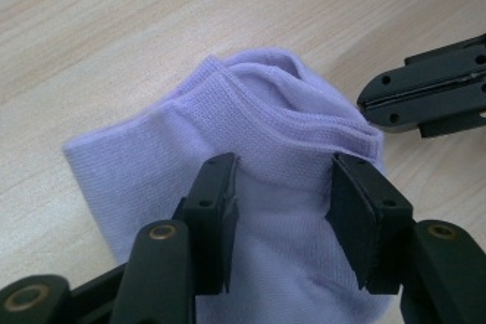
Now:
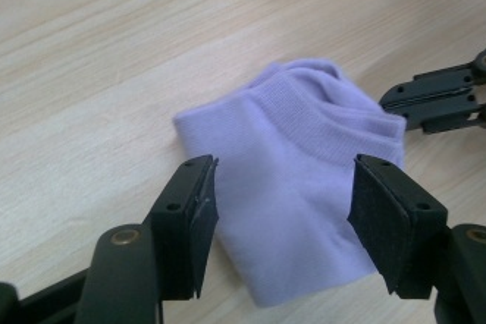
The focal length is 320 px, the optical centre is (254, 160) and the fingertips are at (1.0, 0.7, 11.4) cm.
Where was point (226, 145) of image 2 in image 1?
[145, 183]
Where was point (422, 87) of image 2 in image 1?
[417, 74]
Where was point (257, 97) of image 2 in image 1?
[186, 110]
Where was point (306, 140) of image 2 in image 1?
[256, 163]
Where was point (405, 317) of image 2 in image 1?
out of view
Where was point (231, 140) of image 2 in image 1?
[152, 174]
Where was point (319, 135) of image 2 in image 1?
[273, 156]
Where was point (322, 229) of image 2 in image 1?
[287, 274]
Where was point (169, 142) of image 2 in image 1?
[72, 179]
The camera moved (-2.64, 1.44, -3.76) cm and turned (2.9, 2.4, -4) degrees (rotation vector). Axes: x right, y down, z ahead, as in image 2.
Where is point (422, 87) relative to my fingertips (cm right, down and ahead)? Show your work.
In image 1: (417, 74)
Lens distortion: small
Without the rotation = (417, 74) rotated by (-2.9, -2.4, 4) degrees = (404, 103)
Shift in x = 404 − 422 = -18 px
Pixels from centre = 404 − 254 = 150 px
Depth = (focal length × move right − pixels from centre × move ahead) ÷ shift = (320 × (-2.64) − 150 × (-3.76)) ÷ (-18) = (-844.8 − (-564)) ÷ (-18) = -280.8 ÷ (-18) = 15.6 cm
Right of the camera = (x − centre x) × depth ÷ focal length = (422 − 254) × 15.6 ÷ 320 = 8.2 cm
Down from the camera = (y − centre y) × depth ÷ focal length = (87 − 160) × 15.6 ÷ 320 = -3.6 cm
From the fingertips = (right, down, depth) − fingertips = (8.2, -3.6, 15.6) − (1.0, 0.7, 11.4) = (7.2, -4.3, 4.2) cm
Is that point where the fingertips would close? no
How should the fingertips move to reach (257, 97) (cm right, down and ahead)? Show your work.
In image 1: (186, 110)
Lens distortion: small
Without the rotation = (186, 110) rotated by (-2.9, -2.4, 4) degrees = (176, 121)
Shift in x = 176 − 257 = -81 px
Pixels from centre = 176 − 254 = -78 px
Depth = (focal length × move right − pixels from centre × move ahead) ÷ shift = (320 × (-2.64) − (-78) × (-3.76)) ÷ (-81) = (-844.8 − 293.28) ÷ (-81) = -1138.08 ÷ (-81) = 14.1 cm
Right of the camera = (x − centre x) × depth ÷ focal length = (257 − 254) × 14.1 ÷ 320 = 0.1 cm
Down from the camera = (y − centre y) × depth ÷ focal length = (97 − 160) × 14.1 ÷ 320 = -2.8 cm
From the fingertips = (right, down, depth) − fingertips = (0.1, -2.8, 14.1) − (1.0, 0.7, 11.4) = (-0.9, -3.5, 2.7) cm
Is that point where the fingertips would close? no
